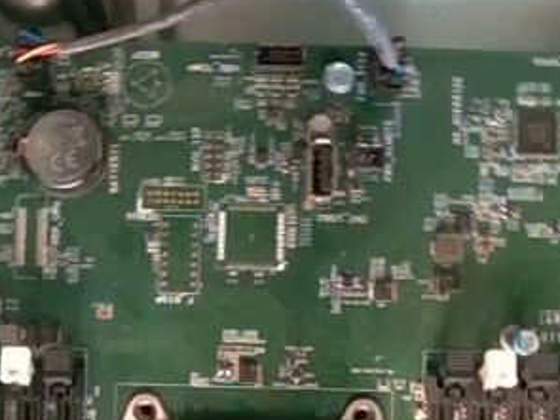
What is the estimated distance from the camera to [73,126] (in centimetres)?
19.0

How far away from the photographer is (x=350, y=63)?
0.669 ft

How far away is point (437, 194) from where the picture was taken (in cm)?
20.0

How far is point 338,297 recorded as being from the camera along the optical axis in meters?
0.194

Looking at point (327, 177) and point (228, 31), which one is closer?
point (327, 177)

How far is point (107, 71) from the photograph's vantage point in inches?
7.86

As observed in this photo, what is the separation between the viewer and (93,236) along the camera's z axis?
0.193 meters

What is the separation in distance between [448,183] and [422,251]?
0.019 metres

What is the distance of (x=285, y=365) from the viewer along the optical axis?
0.191 metres

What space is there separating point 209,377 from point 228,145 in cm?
6.0

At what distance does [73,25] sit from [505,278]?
0.136m

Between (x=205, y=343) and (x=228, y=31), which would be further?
(x=228, y=31)

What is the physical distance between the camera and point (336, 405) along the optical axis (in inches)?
7.50

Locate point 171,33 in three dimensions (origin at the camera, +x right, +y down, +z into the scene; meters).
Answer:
(-0.031, -0.049, 0.217)

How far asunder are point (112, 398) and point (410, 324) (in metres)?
0.079

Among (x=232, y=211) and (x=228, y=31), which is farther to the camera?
(x=228, y=31)

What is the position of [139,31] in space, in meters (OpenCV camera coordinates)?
(-0.033, -0.042, 0.181)

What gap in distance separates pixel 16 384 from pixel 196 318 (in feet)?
0.156

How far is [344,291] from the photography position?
19.5 cm

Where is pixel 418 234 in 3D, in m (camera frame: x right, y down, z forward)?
(0.036, 0.007, 0.198)

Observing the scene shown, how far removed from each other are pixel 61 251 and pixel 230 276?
4.4 centimetres
